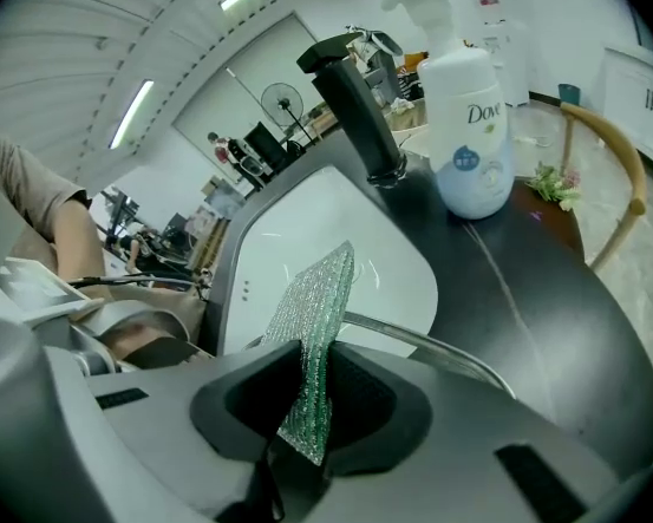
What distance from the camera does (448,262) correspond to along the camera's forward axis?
0.428 ft

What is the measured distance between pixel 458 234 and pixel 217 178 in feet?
13.568

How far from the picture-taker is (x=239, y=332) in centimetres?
25.1

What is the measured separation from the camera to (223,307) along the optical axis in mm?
307

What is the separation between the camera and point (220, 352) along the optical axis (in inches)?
9.47

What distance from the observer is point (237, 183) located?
129.60 inches

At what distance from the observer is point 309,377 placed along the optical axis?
0.090 m

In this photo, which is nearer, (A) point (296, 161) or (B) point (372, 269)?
(B) point (372, 269)

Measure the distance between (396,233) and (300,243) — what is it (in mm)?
161

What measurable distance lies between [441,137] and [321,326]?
141mm

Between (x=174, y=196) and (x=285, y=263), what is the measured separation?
184.19 inches

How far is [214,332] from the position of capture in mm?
280

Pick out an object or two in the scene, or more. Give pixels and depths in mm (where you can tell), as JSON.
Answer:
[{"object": "black faucet", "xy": [356, 105], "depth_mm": 154}, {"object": "white pump bottle", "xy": [471, 123]}]

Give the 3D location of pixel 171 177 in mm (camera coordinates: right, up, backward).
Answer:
(-3411, 1837, -2899)

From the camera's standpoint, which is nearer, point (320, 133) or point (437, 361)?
point (437, 361)

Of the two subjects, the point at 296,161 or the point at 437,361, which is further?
the point at 296,161

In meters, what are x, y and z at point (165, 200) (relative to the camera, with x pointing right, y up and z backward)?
(-3.735, 1.408, -3.109)

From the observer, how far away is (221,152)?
8.119 feet
